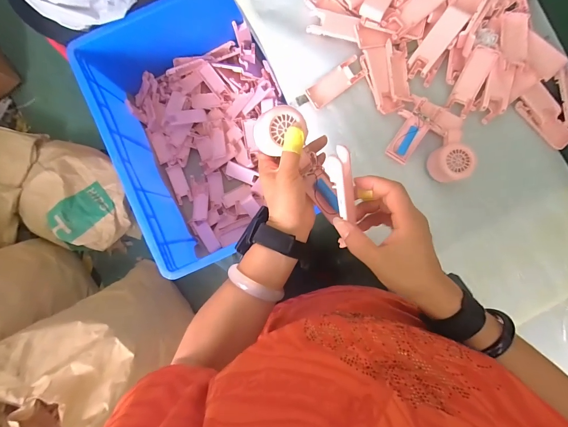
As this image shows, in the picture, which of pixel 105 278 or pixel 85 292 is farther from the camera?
pixel 105 278

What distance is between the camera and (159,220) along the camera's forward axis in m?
0.738

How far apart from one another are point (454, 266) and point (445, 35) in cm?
38.2

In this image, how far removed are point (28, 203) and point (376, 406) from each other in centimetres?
135.6

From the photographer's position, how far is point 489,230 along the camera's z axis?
515 mm

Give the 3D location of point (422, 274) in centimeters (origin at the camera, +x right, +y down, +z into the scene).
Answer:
(13.2, 5.8, 28.5)

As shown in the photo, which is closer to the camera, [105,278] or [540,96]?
[540,96]

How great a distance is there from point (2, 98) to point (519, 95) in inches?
70.12

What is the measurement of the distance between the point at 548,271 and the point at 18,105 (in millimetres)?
1878

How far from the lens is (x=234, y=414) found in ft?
0.630

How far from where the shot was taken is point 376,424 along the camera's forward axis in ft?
0.634

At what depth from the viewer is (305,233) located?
354 millimetres

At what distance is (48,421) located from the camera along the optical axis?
2.558ft

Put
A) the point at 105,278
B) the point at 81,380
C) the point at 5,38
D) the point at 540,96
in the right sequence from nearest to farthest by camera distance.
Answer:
1. the point at 540,96
2. the point at 81,380
3. the point at 105,278
4. the point at 5,38

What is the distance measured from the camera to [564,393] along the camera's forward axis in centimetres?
29.0

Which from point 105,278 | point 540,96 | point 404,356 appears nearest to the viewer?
point 404,356

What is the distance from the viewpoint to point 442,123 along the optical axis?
49.9 cm

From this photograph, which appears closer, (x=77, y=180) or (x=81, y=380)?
(x=81, y=380)

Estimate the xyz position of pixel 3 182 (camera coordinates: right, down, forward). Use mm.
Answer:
(-1110, -123, 1185)

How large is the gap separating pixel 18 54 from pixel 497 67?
6.311 ft

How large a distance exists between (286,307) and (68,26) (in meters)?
0.753

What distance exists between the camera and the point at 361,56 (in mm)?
507

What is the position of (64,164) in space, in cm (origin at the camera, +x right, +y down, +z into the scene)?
(-79.5, -17.7, 108.6)
